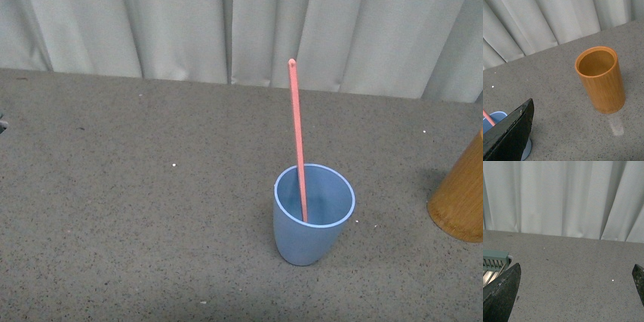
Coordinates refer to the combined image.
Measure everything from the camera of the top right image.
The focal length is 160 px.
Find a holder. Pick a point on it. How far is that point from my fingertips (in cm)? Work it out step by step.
Where the fingertips would meet: pixel (595, 102), depth ≈ 10.0 cm
Holder: pixel (600, 81), depth ≈ 28.3 cm
Forward = object depth - fingertip depth = 28.3 - 10.0 = 18.3 cm
Right of the fingertips ≈ 2.5 cm
Down from the fingertips ≈ 0.3 cm
Straight-line distance = √(forward² + right² + down²) = √(18.3² + 2.5² + 0.3²) = 18.5 cm
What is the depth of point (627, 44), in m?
0.50
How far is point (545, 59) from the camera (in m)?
0.57
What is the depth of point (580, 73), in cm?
28.9
